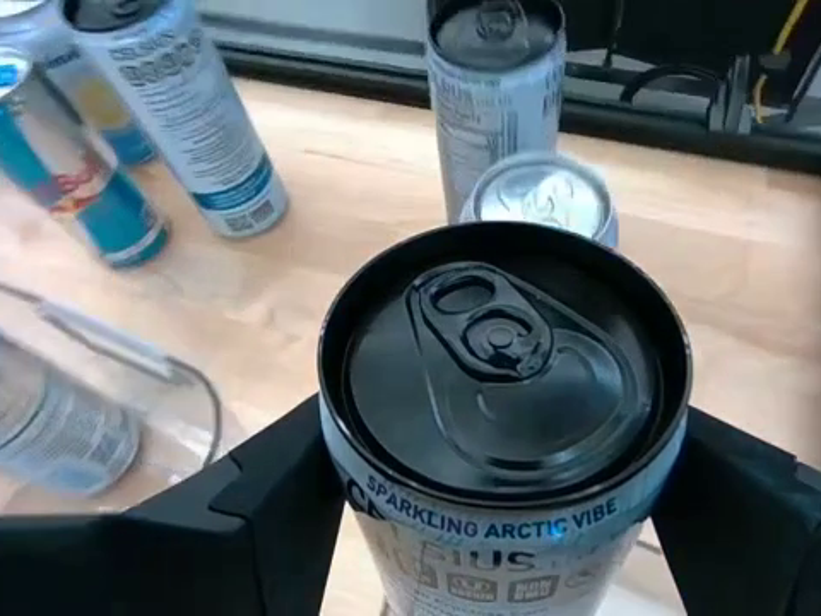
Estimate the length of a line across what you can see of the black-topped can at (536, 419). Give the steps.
Actual size: about 4.9 cm
Edge pixels: (320, 419), (686, 419)
Apparent size = 686 - 320 = 366 px
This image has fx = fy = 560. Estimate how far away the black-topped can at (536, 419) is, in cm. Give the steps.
Depth = focal length * actual size / apparent size = 560 * 4.9 / 366 = 7.5 cm
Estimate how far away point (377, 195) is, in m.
0.390
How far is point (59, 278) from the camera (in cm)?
38.0
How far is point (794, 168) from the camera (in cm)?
36.3
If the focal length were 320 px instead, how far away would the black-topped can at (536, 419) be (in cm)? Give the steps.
Depth = focal length * actual size / apparent size = 320 * 4.9 / 366 = 4.3 cm
